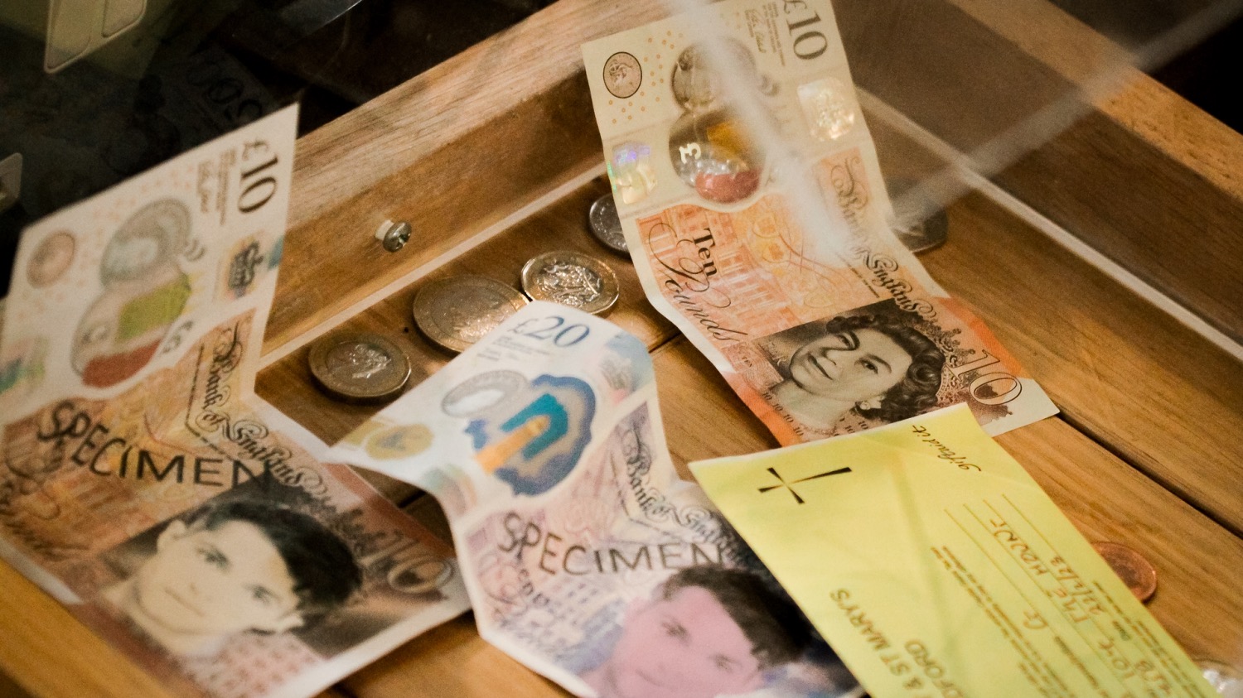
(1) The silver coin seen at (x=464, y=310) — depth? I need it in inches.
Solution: 17.2 inches.
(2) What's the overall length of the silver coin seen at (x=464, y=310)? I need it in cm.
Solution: 2.7 centimetres.
